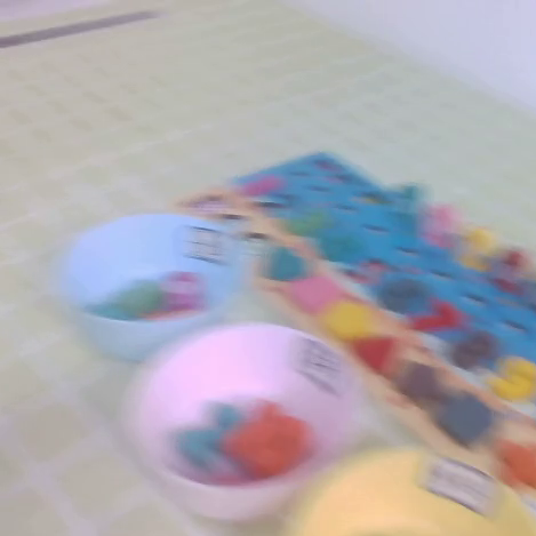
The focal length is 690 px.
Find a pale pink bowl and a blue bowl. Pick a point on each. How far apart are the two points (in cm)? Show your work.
Pale pink bowl: at (245, 362), depth ≈ 43.6 cm
Blue bowl: at (128, 256), depth ≈ 50.9 cm
Offset across the image ≈ 11.9 cm
Depth offset = 50.9 - 43.6 = 7.3 cm
Straight-line distance = √(offset across the image² + depth offset²) = √(11.9² + 7.3²) = 14.0 cm
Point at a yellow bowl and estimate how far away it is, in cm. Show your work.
Pixel: (402, 497)
Opposite edges: (308, 498), (519, 498)
Size in pixels = 519 - 308 = 211 px
True size ≈ 10.6 cm
Distance from the camera = focal length × true size / size in pixels = 690 × 10.6 / 211 = 34.7 cm
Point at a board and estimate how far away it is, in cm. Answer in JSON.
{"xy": [425, 282], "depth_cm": 54.5}
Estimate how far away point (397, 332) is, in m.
0.496
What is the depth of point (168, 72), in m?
0.824
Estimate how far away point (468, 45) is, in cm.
86.6
